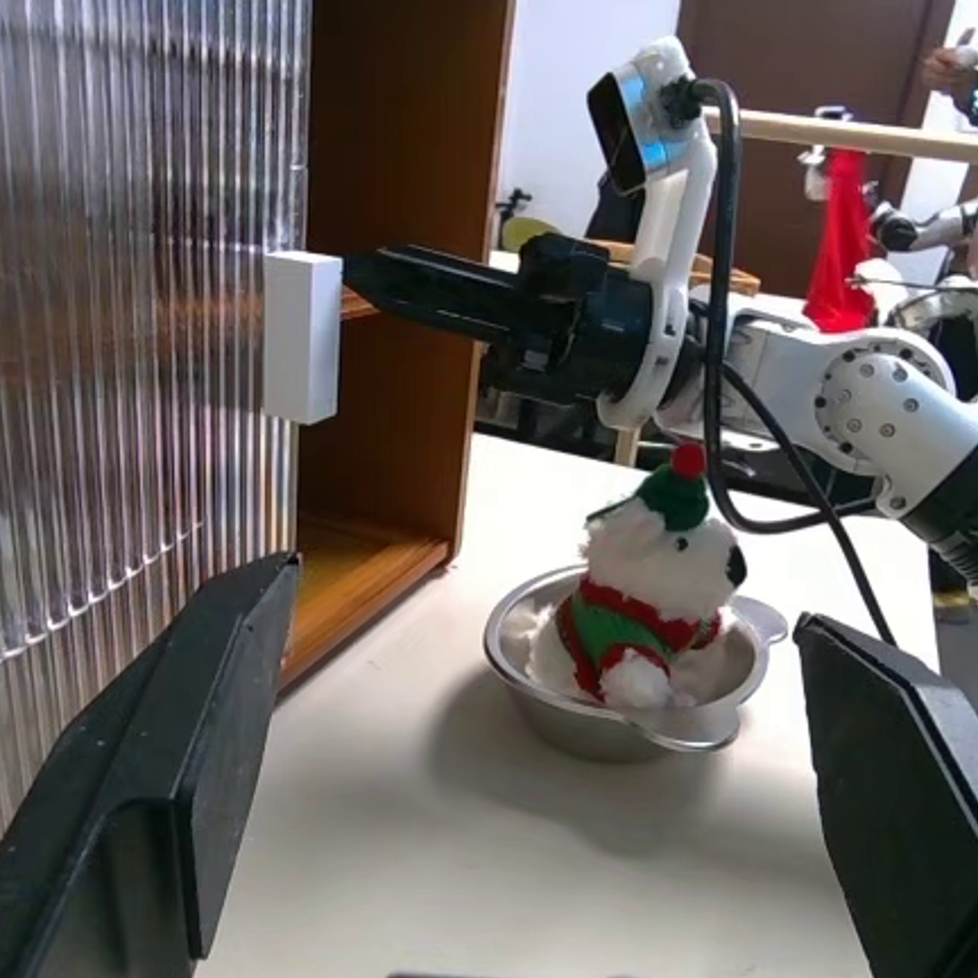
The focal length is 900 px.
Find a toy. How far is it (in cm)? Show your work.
Pixel: (666, 564)
Opposite edges: (598, 700), (702, 454)
Size in pixels = sqrt((702 - 598)**2 + (700 - 454)**2) = 267 px
Real size ~ 10.9 cm
Depth = focal length * real size / size in pixels = 900 * 10.9 / 267 = 36.7 cm
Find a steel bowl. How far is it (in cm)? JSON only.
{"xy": [596, 734], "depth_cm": 37.1}
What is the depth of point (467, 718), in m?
0.41
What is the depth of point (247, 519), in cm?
32.3
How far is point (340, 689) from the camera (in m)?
0.42
